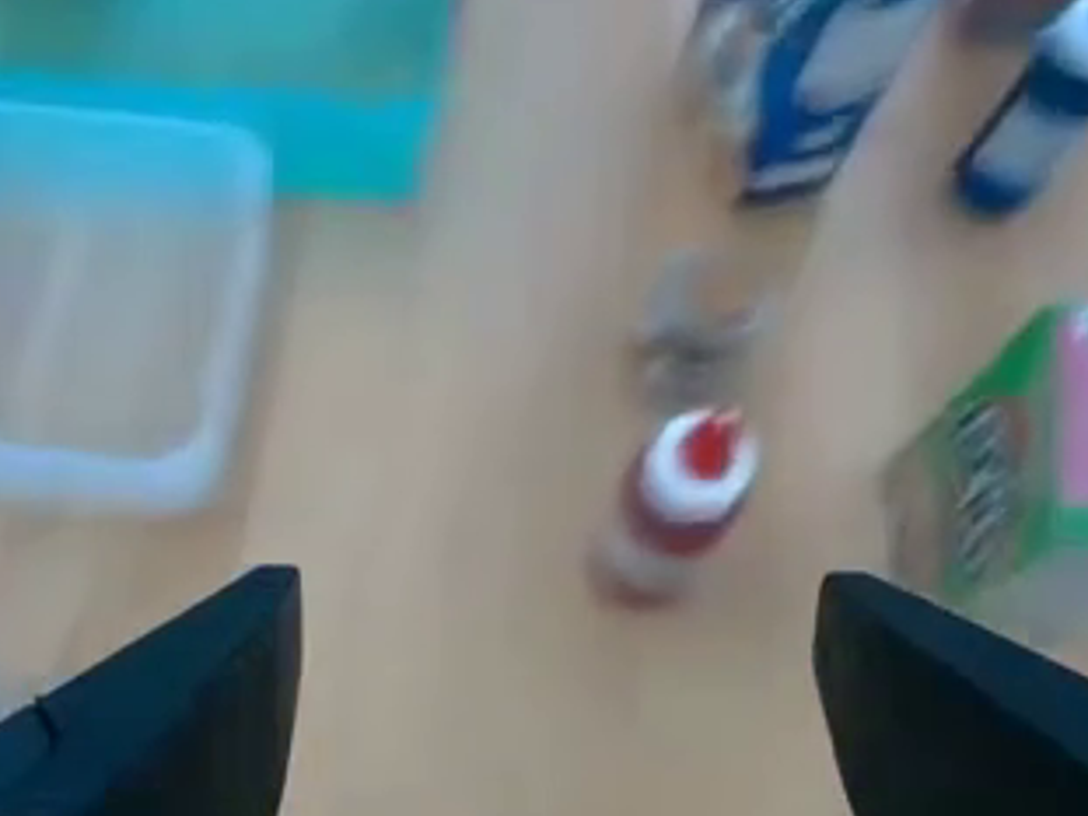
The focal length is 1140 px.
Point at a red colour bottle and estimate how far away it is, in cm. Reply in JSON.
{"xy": [687, 485], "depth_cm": 30.7}
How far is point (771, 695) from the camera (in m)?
0.379
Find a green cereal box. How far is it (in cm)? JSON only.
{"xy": [1051, 513], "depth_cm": 28.5}
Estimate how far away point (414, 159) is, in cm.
42.5
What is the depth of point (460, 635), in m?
0.384
